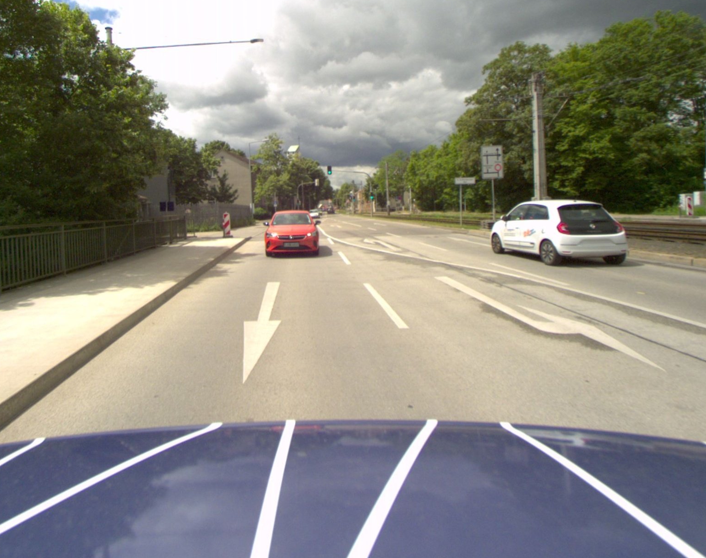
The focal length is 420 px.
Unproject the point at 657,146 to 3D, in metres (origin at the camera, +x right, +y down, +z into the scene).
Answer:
(23.61, -10.69, 35.84)

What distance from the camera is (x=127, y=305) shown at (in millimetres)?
6506

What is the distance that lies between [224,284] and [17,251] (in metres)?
4.01

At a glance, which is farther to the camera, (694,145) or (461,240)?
(694,145)

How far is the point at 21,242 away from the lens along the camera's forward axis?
6989 mm

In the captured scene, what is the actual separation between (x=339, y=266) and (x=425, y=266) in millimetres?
2282

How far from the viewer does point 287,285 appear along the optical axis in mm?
8978

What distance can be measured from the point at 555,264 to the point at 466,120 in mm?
40405

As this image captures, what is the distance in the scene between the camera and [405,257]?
1340 cm

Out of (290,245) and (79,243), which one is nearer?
(79,243)

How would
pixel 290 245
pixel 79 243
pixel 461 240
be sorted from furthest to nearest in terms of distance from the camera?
pixel 461 240, pixel 290 245, pixel 79 243

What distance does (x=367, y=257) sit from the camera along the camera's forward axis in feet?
44.7

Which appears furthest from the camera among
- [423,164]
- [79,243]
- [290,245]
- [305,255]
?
[423,164]

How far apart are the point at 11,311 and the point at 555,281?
1000 cm

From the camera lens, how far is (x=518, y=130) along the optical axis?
128ft

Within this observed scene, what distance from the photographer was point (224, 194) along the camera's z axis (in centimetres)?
5789

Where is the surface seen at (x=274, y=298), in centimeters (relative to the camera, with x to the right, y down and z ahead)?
(-148, 35, 762)

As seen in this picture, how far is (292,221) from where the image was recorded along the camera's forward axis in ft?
48.4

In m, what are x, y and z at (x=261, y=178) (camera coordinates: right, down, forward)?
(-15.20, -16.16, 65.01)

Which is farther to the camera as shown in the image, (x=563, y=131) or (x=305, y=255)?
(x=563, y=131)

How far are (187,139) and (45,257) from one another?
50.9 meters

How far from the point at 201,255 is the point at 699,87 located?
1616 inches

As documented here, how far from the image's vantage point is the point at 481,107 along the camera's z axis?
4216cm
